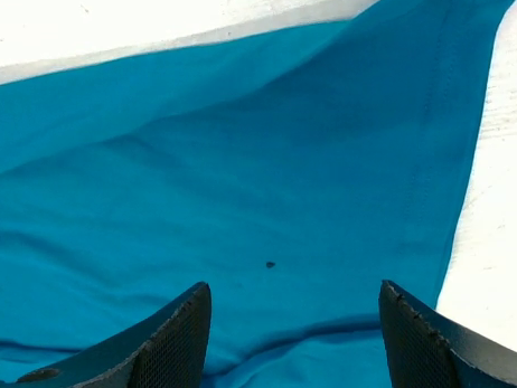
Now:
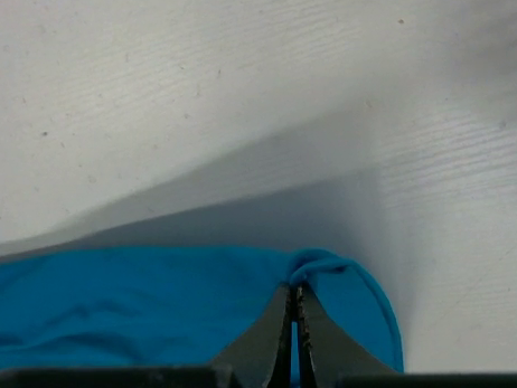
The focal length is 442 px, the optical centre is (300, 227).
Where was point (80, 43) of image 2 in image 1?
out of view
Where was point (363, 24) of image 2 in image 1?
out of view
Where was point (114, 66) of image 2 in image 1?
out of view
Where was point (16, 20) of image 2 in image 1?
out of view
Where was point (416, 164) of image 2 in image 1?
out of view
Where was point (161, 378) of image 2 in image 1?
on the gripper
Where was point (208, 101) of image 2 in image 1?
out of view
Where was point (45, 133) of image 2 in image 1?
out of view
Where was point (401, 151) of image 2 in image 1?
out of view
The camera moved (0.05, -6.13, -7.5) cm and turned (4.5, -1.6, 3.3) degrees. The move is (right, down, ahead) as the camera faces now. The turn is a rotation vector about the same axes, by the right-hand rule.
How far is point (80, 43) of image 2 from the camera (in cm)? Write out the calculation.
Same point in image 1: out of view, so can't triangulate
Estimated depth: about 22.4 cm
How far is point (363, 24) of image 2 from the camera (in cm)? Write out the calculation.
Same point in image 1: out of view, so can't triangulate
Estimated depth: about 20.3 cm
